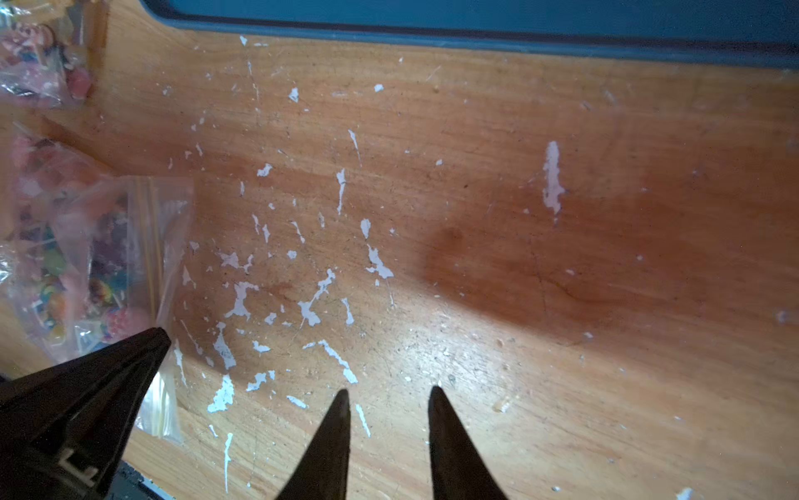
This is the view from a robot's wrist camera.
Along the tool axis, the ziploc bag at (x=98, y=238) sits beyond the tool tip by 11.1 cm.
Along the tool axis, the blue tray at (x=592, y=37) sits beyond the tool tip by 7.0 cm.
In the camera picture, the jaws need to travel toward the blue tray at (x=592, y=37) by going up.
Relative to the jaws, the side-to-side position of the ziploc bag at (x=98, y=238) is 20.5 cm left.
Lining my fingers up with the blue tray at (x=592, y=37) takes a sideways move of 7.8 cm right.
